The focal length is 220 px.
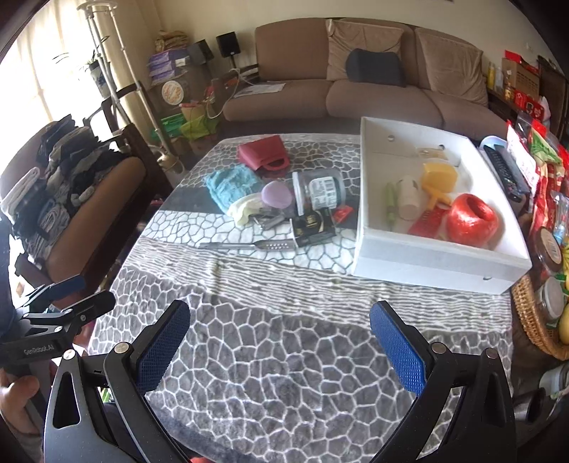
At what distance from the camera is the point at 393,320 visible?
8.8cm

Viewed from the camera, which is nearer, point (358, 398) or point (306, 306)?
point (358, 398)

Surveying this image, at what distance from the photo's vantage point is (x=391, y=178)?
1.463ft

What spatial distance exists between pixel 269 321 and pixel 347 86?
123.3cm

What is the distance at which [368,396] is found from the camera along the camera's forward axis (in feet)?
0.694

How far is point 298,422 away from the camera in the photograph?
206 mm

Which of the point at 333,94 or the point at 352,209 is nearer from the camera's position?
the point at 352,209

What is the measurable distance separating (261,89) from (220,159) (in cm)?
80.5

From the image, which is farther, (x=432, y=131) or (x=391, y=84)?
(x=391, y=84)

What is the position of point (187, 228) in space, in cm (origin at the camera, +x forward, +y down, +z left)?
(46.7, -1.8, 21.0)

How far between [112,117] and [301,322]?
1366 mm

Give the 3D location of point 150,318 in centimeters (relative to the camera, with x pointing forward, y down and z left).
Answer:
(33.6, 15.2, 24.1)

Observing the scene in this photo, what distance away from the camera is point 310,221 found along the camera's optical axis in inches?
14.59

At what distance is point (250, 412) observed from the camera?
0.222m

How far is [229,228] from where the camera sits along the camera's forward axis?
0.441m

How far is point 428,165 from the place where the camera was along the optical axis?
0.377 metres

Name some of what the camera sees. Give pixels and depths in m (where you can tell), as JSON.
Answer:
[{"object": "grey patterned blanket", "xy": [285, 356], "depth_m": 0.269}, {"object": "teal cloth", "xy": [228, 187], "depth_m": 0.481}, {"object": "white box", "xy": [437, 265], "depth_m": 0.237}, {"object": "yellow block", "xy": [439, 176], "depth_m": 0.367}, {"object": "red twine ball", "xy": [471, 221]}, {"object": "black box", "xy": [313, 226], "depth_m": 0.362}]

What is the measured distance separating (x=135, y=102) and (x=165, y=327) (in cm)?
194.4
